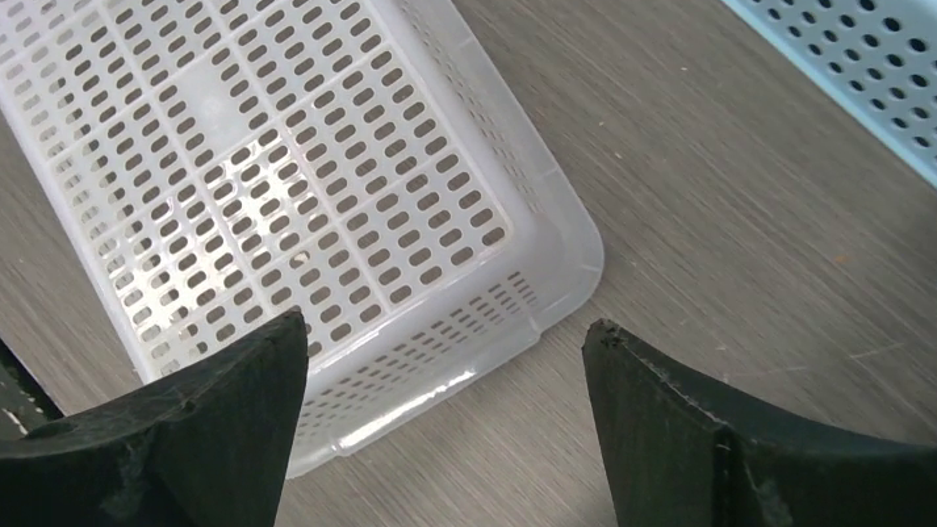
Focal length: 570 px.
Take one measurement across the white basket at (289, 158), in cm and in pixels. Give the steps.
True span ~ 24.9 cm
Edge pixels: (81, 258), (467, 28)
Apparent span = sqrt((467 - 81)**2 + (258 - 28)**2) = 449 px
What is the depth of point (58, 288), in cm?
38.3
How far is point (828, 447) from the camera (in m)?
0.065
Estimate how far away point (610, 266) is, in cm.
33.4
